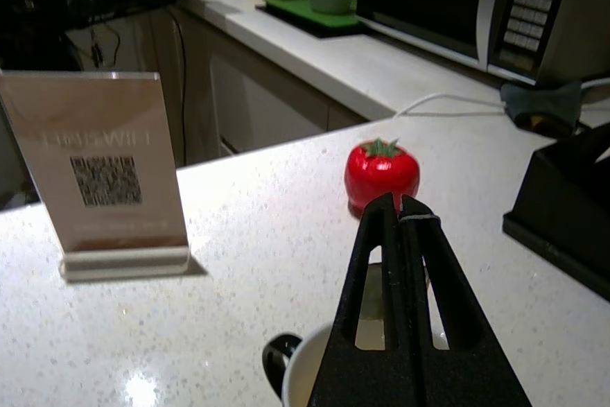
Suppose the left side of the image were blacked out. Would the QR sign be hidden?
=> yes
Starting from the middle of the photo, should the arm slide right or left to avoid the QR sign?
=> right
